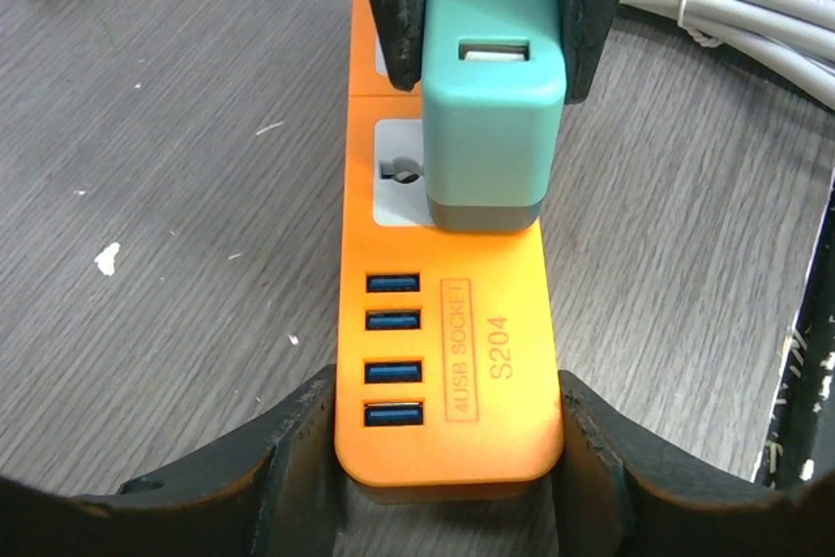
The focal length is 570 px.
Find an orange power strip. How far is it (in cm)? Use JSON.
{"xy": [446, 424], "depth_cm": 11.8}
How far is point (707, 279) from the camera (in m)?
0.168
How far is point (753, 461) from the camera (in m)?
0.147
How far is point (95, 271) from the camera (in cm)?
16.4
